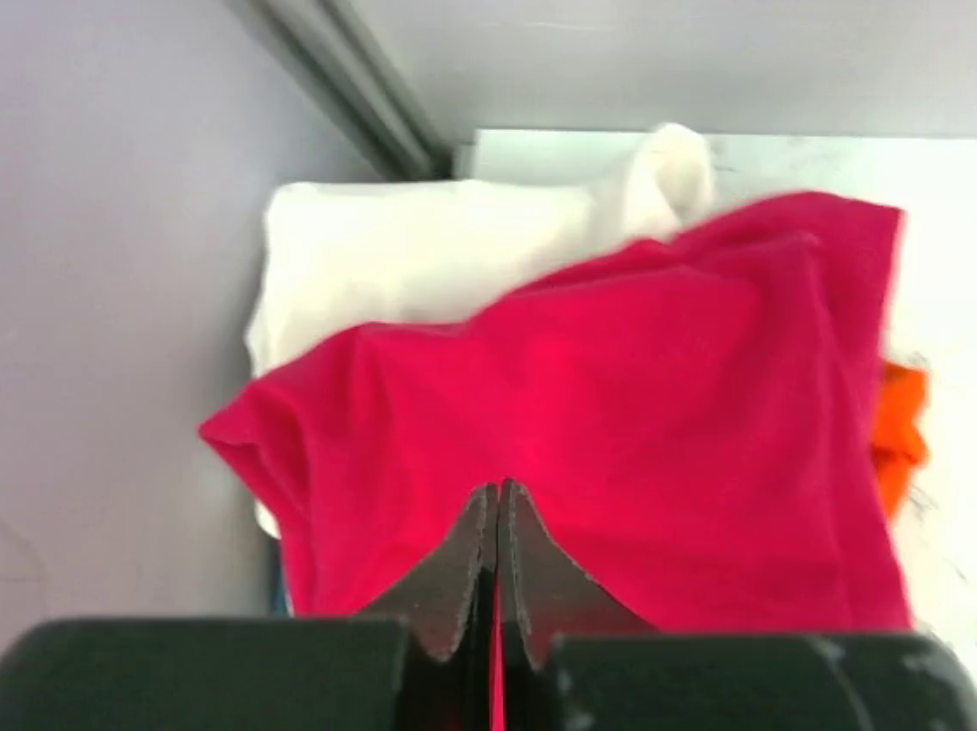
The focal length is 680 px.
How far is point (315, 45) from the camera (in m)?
0.283
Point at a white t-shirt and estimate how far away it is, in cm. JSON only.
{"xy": [396, 241], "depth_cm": 25.8}
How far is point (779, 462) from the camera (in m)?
0.221
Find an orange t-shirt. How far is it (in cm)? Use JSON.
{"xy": [898, 429], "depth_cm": 28.8}
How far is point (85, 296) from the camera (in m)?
0.208
